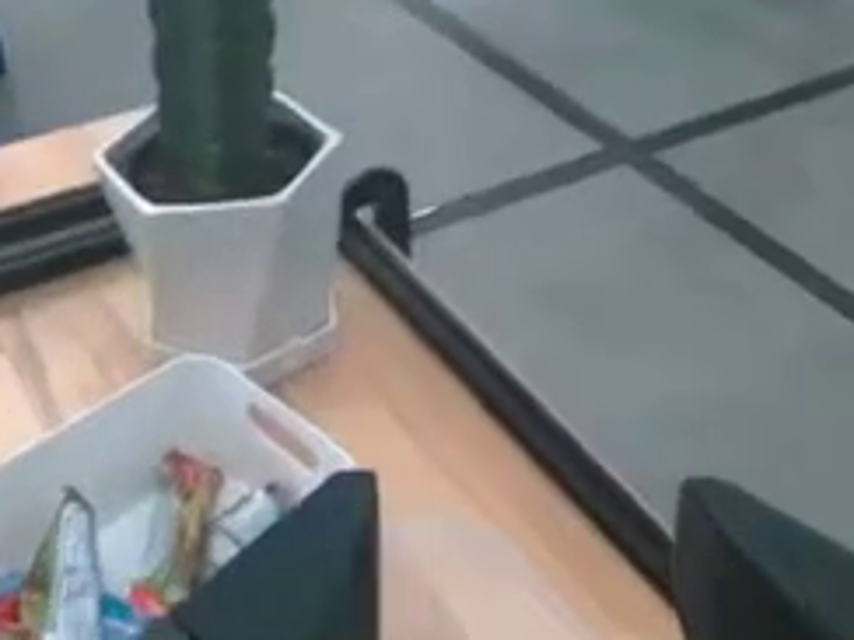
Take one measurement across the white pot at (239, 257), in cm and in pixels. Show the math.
True span ≈ 11.9 cm
Edges: (134, 253), (336, 231)
Apparent span = sqrt((336 - 134)^2 + (253 - 231)^2) = 203 px
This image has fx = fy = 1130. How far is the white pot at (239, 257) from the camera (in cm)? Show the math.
Distance from the camera = focal length * true span / apparent span = 1130 * 11.9 / 203 = 66.2 cm
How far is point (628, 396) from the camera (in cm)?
199.1
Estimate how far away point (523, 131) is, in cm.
271.2
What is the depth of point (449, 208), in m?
2.441
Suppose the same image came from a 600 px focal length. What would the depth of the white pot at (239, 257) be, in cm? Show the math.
Distance from the camera = focal length * true span / apparent span = 600 * 11.9 / 203 = 35.2 cm
